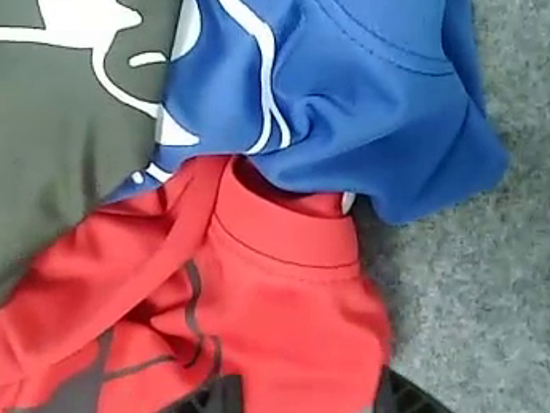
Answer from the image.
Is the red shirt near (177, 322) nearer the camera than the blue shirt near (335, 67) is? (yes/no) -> No
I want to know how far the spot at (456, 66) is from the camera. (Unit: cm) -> Depth: 24.2 cm.
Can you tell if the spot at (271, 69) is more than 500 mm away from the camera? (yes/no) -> No
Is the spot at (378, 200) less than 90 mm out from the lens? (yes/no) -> No
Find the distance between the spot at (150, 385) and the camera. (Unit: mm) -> It's 234 mm away.
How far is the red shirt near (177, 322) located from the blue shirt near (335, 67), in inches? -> Estimated: 3.8 in.
